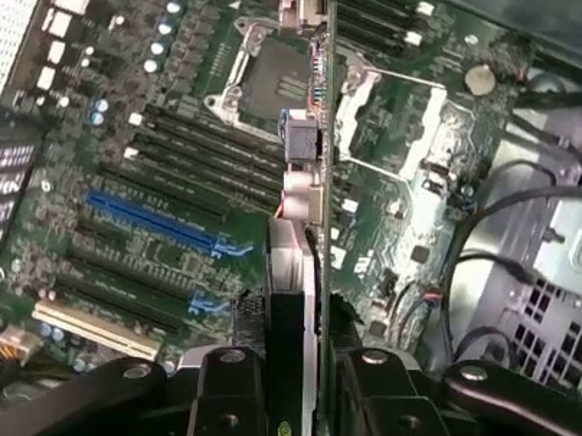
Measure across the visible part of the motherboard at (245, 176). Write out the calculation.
Physical size ≈ 29.2 cm
Edge pixels: (33, 91), (442, 255)
Size in the image = √((442 − 33)² + (255 − 91)²) = 441 px
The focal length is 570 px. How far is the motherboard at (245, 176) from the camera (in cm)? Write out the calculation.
Distance from the camera = focal length × physical size ÷ size in the image = 570 × 29.2 ÷ 441 = 37.7 cm
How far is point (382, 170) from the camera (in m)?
0.341
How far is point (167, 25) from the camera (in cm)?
37.0
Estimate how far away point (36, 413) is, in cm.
8.5
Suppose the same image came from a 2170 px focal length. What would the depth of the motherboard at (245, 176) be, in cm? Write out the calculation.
Distance from the camera = focal length × physical size ÷ size in the image = 2170 × 29.2 ÷ 441 = 143.7 cm
